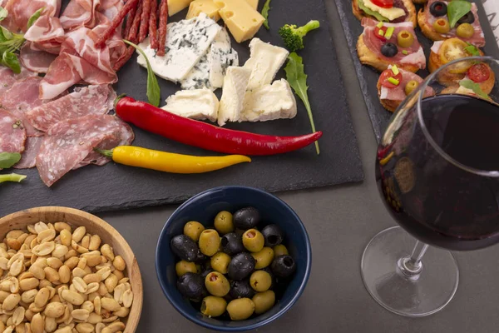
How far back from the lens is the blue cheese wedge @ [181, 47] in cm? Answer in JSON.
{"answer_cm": 70.1}
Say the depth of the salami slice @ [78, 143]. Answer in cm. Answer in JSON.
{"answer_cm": 65.6}
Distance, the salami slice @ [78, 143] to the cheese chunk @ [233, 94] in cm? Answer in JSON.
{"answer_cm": 13.3}
